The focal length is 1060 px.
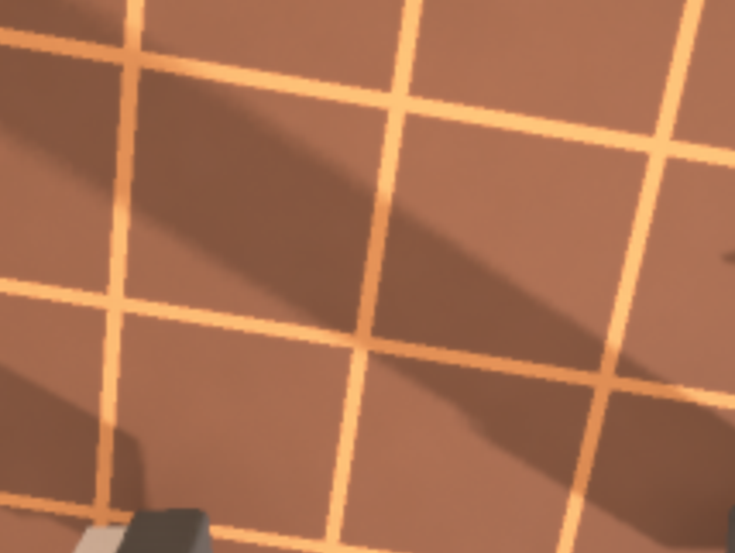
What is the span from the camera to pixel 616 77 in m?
0.12

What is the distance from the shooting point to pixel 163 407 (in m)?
0.14

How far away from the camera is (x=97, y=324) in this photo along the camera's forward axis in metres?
0.14

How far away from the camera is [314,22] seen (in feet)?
0.39

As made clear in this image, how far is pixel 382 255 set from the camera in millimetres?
128

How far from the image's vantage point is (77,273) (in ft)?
0.43

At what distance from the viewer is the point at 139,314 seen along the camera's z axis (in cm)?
13.4

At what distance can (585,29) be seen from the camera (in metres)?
0.12

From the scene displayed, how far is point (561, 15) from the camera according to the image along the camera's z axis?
4.53 inches
